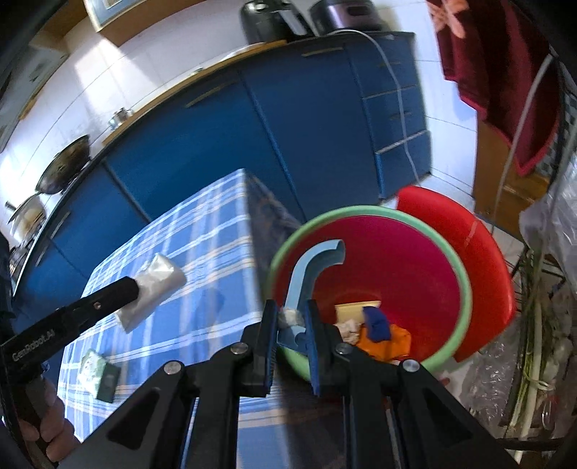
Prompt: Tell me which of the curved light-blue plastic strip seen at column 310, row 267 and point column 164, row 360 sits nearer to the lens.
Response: The curved light-blue plastic strip seen at column 310, row 267 is the nearer one.

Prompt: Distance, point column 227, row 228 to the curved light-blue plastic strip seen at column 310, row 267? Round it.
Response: They're about 18 cm apart.

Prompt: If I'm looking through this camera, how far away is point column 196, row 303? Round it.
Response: Approximately 22 cm.

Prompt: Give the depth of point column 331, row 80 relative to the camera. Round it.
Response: 56 cm or so.

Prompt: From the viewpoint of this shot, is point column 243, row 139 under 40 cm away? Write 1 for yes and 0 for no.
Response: 0

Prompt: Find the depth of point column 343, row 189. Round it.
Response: It's about 84 cm away.

